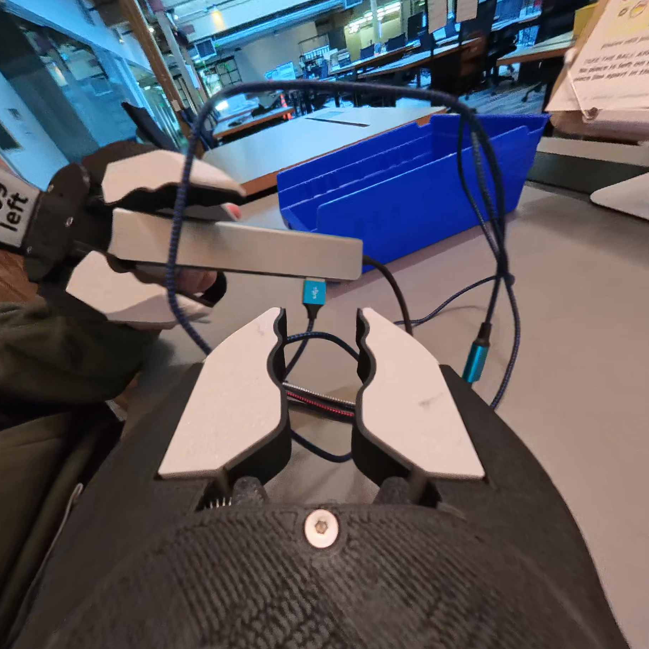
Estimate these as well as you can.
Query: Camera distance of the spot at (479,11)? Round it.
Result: 277 cm
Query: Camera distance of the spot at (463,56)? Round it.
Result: 272 cm
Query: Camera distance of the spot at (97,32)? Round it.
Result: 455 cm
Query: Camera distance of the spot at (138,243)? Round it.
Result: 15 cm
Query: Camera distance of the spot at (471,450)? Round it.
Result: 7 cm
